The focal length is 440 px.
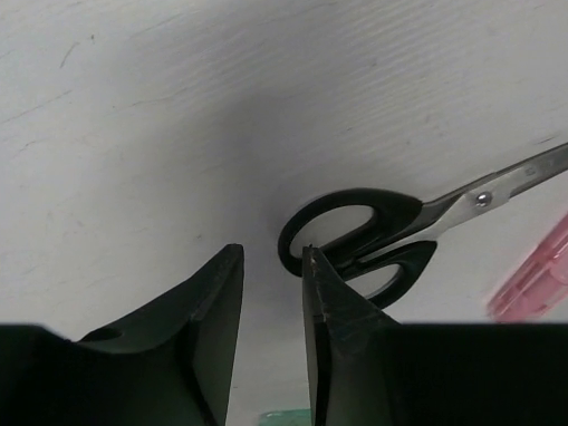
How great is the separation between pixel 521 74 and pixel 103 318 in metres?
0.204

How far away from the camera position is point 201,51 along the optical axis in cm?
14.7

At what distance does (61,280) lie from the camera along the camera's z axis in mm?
191

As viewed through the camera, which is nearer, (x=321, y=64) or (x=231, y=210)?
(x=321, y=64)

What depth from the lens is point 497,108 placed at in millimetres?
164

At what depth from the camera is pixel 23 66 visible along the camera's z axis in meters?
0.145

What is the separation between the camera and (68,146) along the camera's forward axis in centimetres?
16.1

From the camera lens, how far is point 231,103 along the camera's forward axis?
15.6 centimetres

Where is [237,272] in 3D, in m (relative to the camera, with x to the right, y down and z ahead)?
(-0.014, 0.018, 0.133)

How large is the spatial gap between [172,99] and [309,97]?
0.160 feet

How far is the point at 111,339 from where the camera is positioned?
7.0 cm

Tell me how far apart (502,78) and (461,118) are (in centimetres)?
2.0

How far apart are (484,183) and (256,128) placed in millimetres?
96

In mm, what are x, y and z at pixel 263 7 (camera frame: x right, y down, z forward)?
(-7, -67, 141)

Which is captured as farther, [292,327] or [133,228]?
[292,327]

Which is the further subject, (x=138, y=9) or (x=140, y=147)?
(x=140, y=147)

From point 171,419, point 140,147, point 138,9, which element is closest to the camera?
point 171,419

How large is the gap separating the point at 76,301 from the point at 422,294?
0.161m

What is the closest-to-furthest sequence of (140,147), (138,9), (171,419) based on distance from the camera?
(171,419) < (138,9) < (140,147)

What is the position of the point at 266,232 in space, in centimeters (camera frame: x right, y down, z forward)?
(-0.7, 0.8, 18.6)

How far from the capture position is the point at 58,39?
142mm

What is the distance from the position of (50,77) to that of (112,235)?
6.6cm

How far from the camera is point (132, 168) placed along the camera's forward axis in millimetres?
167
